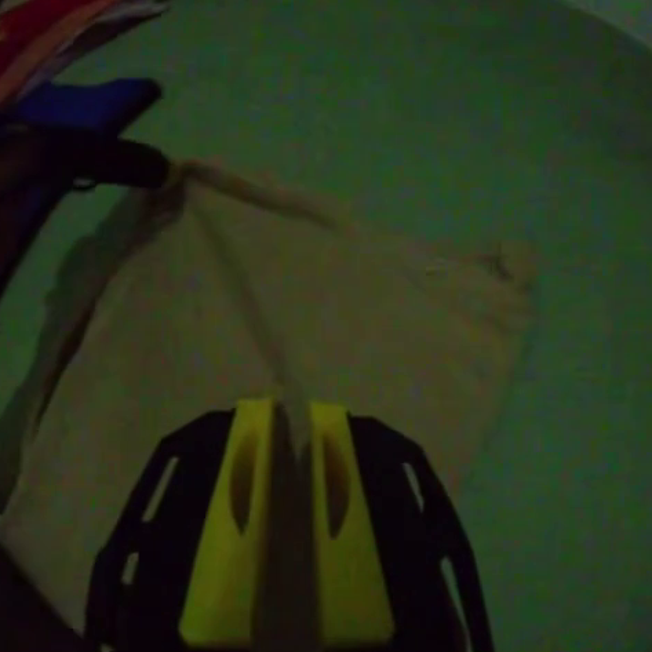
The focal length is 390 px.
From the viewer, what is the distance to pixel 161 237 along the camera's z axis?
355 mm

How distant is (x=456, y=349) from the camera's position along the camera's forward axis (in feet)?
0.939

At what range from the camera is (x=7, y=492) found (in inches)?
10.30

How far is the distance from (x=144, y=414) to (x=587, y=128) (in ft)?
2.076

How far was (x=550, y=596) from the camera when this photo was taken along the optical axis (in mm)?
208

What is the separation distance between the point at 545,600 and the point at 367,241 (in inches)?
12.47

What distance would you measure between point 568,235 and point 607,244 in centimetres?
4.7

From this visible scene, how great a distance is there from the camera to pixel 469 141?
1.357 ft

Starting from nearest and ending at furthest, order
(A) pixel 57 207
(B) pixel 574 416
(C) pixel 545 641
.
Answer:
(C) pixel 545 641
(B) pixel 574 416
(A) pixel 57 207

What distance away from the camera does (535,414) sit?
0.889 ft

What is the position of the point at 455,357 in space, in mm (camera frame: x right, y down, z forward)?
(97, 21, 282)

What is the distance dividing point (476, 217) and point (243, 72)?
1.312 feet

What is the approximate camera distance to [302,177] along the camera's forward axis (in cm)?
38.7

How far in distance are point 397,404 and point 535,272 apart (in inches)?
7.25

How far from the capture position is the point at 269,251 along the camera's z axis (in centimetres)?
33.6

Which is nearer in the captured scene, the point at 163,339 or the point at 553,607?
the point at 553,607

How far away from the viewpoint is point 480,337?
288mm

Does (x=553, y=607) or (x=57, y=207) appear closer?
(x=553, y=607)

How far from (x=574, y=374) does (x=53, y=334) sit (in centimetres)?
47.3

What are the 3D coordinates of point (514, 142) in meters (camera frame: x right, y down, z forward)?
(0.219, -0.224, 0.415)

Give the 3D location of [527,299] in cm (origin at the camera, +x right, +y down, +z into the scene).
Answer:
(16.9, -2.8, 30.9)

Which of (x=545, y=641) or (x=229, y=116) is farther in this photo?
(x=229, y=116)

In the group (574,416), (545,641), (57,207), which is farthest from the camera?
(57,207)
